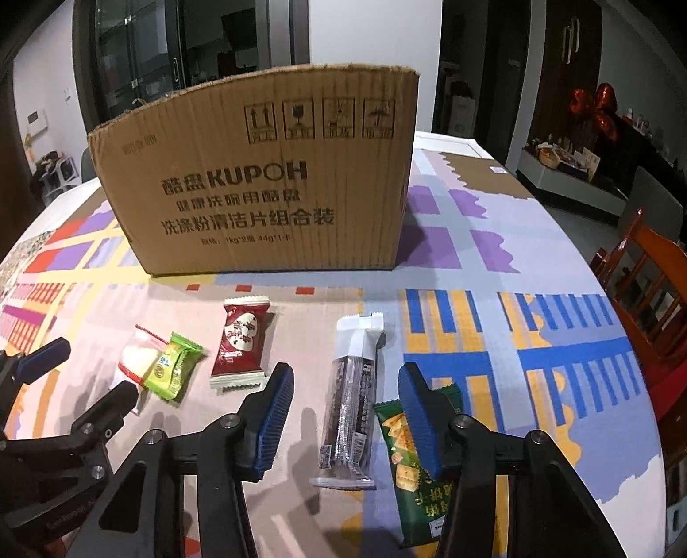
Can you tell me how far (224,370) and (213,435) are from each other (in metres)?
0.093

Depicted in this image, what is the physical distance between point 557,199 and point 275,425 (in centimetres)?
265.0

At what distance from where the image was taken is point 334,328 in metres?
0.184

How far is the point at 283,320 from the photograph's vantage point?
188 mm

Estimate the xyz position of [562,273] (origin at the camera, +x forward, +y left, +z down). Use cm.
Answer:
(22.2, -23.3, -1.0)

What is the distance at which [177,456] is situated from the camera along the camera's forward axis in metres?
0.055

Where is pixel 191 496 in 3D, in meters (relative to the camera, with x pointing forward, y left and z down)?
(0.100, 0.088, 0.122)

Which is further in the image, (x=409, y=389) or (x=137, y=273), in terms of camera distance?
(x=137, y=273)

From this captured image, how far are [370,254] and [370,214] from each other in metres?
0.036

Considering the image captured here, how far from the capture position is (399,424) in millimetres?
128

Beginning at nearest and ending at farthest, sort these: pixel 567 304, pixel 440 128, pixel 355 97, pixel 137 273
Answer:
pixel 355 97 < pixel 567 304 < pixel 137 273 < pixel 440 128

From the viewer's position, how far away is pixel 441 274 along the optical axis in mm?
219

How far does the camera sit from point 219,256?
0.670 feet

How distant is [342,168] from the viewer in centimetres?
15.3

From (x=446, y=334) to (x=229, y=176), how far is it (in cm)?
17.8

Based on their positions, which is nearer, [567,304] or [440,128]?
[567,304]

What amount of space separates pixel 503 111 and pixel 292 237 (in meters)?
3.098

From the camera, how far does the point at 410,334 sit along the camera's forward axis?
0.179 m

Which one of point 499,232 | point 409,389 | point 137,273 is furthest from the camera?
point 499,232

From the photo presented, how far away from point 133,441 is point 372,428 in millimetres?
159

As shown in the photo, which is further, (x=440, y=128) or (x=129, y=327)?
(x=440, y=128)

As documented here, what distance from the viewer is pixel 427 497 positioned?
96 mm

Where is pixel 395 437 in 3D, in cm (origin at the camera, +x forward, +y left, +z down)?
(12.3, -2.7, 8.2)
